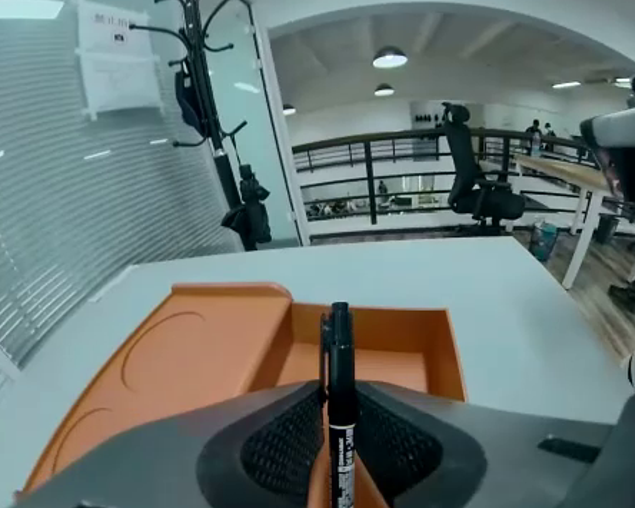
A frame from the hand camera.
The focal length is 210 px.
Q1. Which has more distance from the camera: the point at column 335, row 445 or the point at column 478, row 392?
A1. The point at column 478, row 392.

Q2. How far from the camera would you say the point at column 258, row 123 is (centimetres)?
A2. 156.9 cm.

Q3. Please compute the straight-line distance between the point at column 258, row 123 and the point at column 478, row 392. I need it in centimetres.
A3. 192.7 cm.

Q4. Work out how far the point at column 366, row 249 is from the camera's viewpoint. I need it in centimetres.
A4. 36.8 cm.

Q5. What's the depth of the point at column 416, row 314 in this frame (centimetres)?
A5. 14.9 cm.

